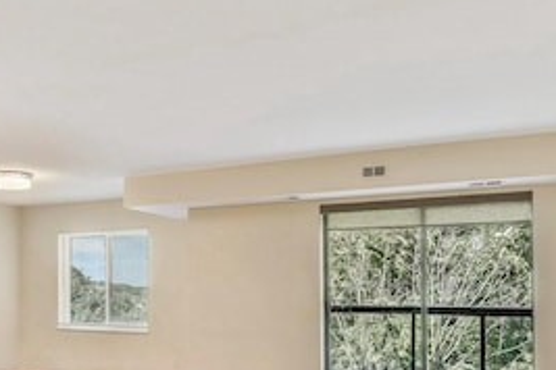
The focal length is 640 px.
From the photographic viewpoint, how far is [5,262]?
8.50 meters

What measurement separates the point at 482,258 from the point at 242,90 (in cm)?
330

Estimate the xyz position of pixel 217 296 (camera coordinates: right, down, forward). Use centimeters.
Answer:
(-66, 121, 693)

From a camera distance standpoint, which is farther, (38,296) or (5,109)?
(38,296)

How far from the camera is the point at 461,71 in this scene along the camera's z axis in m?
3.93

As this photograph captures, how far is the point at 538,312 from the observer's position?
5859 mm

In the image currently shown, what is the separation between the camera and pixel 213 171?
643 cm

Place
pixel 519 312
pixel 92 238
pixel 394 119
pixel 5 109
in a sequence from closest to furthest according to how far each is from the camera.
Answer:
pixel 5 109 < pixel 394 119 < pixel 519 312 < pixel 92 238

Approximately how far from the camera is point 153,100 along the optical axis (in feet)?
13.6

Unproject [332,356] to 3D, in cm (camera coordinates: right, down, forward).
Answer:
(53, 175, 662)

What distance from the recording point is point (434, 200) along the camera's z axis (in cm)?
632

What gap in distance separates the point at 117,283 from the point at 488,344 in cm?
457

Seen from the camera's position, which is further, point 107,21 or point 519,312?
point 519,312

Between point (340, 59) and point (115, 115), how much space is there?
1.63 m

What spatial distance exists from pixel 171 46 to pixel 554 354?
168 inches

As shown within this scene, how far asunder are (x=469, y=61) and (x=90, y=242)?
6181mm

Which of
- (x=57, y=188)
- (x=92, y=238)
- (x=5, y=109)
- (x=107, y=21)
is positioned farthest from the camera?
(x=92, y=238)

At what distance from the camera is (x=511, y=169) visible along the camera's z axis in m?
5.55

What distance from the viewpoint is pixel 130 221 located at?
8363mm

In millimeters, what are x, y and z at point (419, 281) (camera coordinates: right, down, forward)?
(1278, 935, 6384)

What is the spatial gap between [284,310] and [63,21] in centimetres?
439

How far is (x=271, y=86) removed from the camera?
3982mm

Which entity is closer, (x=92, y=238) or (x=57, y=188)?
(x=57, y=188)
